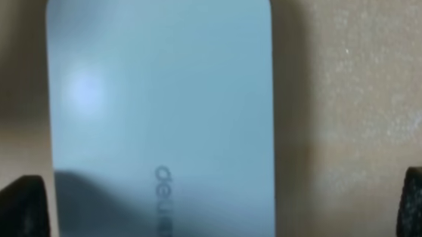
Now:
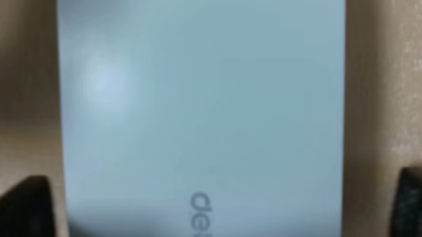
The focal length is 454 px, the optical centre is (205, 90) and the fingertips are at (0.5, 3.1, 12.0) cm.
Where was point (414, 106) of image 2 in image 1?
[338, 100]
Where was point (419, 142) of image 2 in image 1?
[343, 128]
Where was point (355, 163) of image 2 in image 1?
[293, 146]
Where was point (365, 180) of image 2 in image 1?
[300, 160]
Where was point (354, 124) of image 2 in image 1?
[290, 115]
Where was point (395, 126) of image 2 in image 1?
[323, 116]
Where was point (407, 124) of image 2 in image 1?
[332, 114]
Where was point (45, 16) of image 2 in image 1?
[35, 31]
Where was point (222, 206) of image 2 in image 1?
[179, 178]
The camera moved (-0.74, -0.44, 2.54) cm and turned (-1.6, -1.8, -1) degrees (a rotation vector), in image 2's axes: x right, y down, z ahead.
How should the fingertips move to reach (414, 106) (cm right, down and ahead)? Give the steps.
Same point in image 1: (338, 100)
Lens distortion: small
Corrected for the turn = (338, 100) rotated by (1.6, 1.8, 1) degrees = (354, 90)
Shift in x = 354 − 414 = -60 px
Pixels from centre = 354 − 205 = 149 px
Depth = (focal length × move right − pixels from centre × move ahead) ÷ shift = (454 × (-0.74) − 149 × 2.54) ÷ (-60) = (-335.96 − 378.46) ÷ (-60) = -714.42 ÷ (-60) = 11.9 cm
Right of the camera = (x − centre x) × depth ÷ focal length = (414 − 205) × 11.9 ÷ 454 = 5.5 cm
Down from the camera = (y − centre y) × depth ÷ focal length = (106 − 90) × 11.9 ÷ 454 = 0.4 cm
From the fingertips = (right, down, depth) − fingertips = (5.5, 0.4, 11.9) − (0.5, 3.1, 12.0) = (5.0, -2.7, -0.1) cm
Between the fingers? no
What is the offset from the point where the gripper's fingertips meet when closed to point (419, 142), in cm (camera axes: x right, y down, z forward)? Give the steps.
Same point in image 1: (343, 128)
Lens distortion: small
Corrected for the turn = (343, 128) rotated by (1.6, 1.8, 1) degrees = (358, 118)
Shift in x = 358 − 419 = -61 px
Pixels from centre = 358 − 205 = 153 px
Depth = (focal length × move right − pixels from centre × move ahead) ÷ shift = (454 × (-0.74) − 153 × 2.54) ÷ (-61) = (-335.96 − 388.62) ÷ (-61) = -724.58 ÷ (-61) = 11.9 cm
Right of the camera = (x − centre x) × depth ÷ focal length = (419 − 205) × 11.9 ÷ 454 = 5.6 cm
Down from the camera = (y − centre y) × depth ÷ focal length = (142 − 90) × 11.9 ÷ 454 = 1.4 cm
From the fingertips = (right, down, depth) − fingertips = (5.6, 1.4, 11.9) − (0.5, 3.1, 12.0) = (5.1, -1.7, -0.1) cm
Between the fingers? no
